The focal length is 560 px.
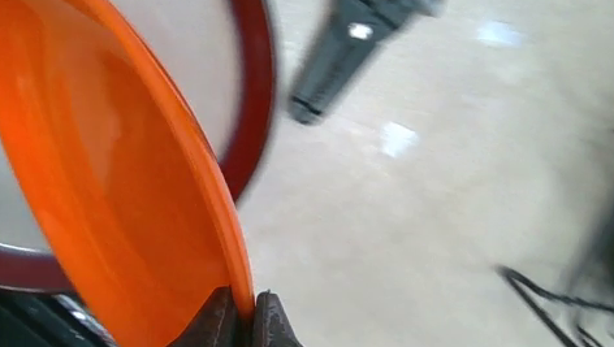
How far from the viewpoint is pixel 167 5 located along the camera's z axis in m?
0.24

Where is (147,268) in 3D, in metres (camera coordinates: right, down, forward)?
(-0.051, 0.030, 0.174)

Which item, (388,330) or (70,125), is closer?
(70,125)

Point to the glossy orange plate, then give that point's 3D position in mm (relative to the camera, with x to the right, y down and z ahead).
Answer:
(108, 152), at (-60, -6, 166)

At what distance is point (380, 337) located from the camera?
0.34 meters

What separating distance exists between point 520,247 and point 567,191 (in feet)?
0.14

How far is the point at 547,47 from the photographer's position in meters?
0.30

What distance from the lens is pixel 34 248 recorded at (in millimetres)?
257

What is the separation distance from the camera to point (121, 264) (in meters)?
0.18

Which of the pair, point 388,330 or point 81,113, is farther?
point 388,330

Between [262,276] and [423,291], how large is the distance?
3.95 inches

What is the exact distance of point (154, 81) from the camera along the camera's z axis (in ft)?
0.39

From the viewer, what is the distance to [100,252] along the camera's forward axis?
0.601 ft

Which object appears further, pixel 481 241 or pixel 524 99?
pixel 481 241

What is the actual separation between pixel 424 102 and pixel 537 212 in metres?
0.10

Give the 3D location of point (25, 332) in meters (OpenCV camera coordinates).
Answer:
(-0.148, 0.083, 0.280)

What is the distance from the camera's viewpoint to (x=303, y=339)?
0.33 metres

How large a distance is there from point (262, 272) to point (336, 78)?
0.11 meters
